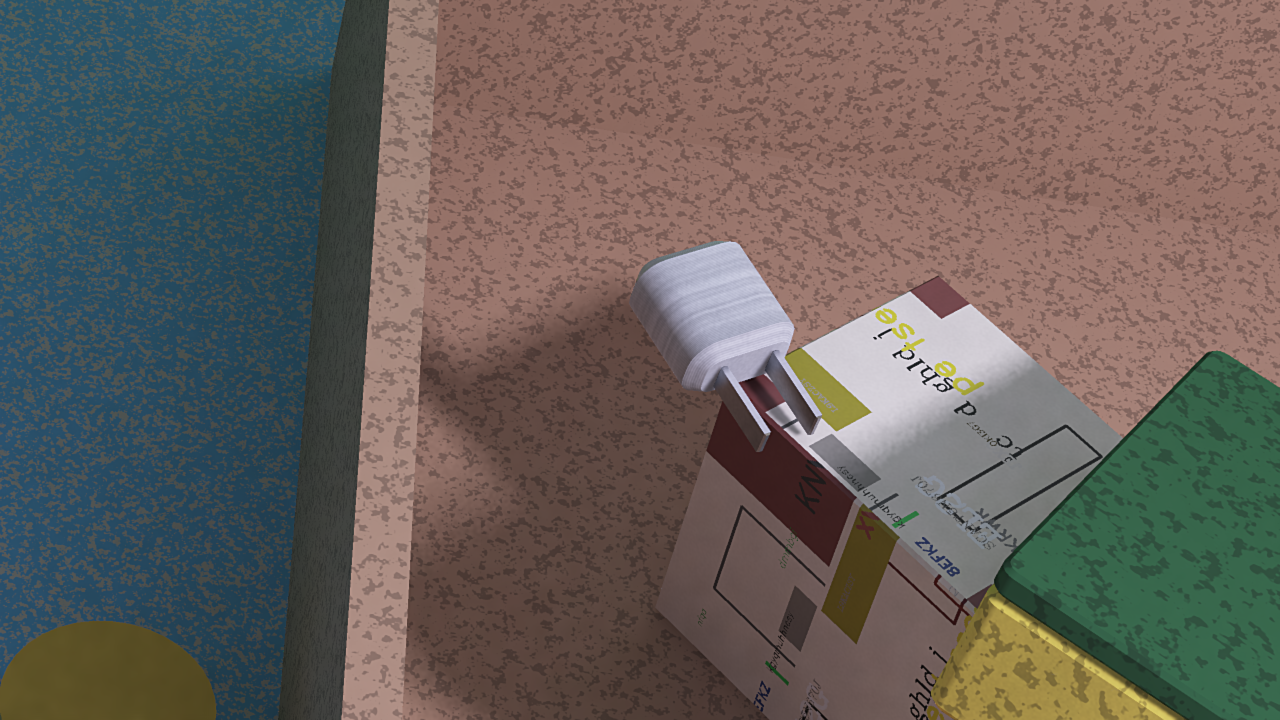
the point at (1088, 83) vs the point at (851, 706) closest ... The point at (851, 706)
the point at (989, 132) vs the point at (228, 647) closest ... The point at (228, 647)
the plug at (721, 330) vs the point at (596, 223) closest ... The plug at (721, 330)
